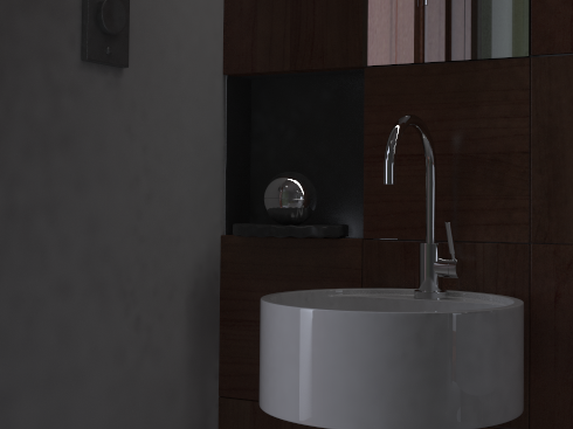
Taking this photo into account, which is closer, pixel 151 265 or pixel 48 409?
pixel 48 409

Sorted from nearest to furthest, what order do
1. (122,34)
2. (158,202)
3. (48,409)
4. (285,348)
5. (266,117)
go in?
(285,348) → (48,409) → (122,34) → (158,202) → (266,117)

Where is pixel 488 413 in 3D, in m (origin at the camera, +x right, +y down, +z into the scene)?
(0.29, 0.28, 1.48)

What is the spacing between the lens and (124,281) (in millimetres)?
1813

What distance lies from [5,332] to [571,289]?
2.96 ft

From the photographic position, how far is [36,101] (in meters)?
1.62

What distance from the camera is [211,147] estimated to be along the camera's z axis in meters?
2.03

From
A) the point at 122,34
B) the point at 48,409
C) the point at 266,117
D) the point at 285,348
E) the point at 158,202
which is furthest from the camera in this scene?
the point at 266,117

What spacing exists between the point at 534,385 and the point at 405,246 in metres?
0.33

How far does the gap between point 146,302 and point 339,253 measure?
14.3 inches

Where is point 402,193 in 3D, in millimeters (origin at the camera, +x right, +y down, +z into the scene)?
(210, -38, 1863)

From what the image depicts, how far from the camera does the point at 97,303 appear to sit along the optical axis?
1755 mm

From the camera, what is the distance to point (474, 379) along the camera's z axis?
1.47m

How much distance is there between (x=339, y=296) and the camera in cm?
182

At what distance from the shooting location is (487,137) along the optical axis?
1.78 m

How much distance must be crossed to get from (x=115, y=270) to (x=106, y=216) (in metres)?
0.09

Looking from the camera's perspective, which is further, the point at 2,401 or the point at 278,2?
the point at 278,2

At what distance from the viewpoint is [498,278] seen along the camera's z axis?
1773 millimetres

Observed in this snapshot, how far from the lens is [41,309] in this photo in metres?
1.64

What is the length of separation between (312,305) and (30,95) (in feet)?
1.93

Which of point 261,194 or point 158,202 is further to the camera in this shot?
point 261,194

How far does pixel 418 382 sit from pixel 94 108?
71 centimetres

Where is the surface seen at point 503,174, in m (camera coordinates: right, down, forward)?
(0.37, -0.07, 1.77)
